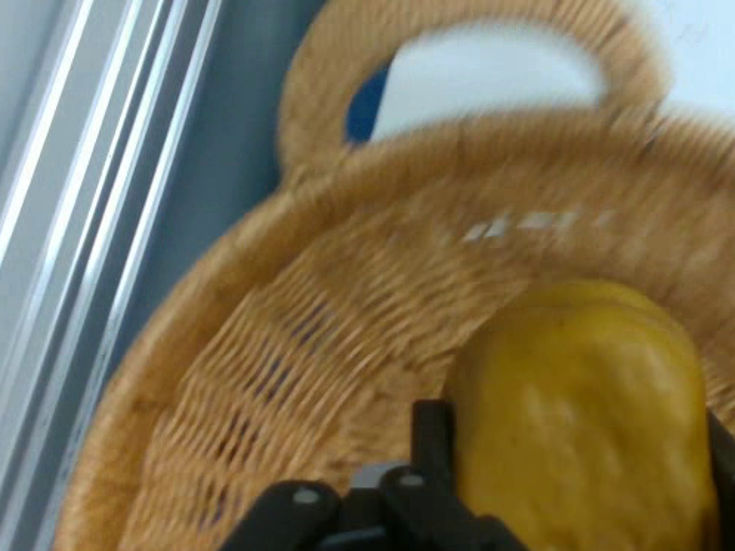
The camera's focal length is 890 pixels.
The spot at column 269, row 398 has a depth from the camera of 0.30 metres.
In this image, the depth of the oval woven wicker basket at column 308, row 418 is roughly 0.31 metres.
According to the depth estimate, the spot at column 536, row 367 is 0.16 metres from the camera.
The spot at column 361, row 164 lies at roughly 0.27 metres from the camera.
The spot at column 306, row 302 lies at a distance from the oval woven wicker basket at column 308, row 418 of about 0.04 metres.
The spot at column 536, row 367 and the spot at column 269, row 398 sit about 0.16 metres from each other.
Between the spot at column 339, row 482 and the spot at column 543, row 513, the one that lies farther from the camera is the spot at column 339, row 482.
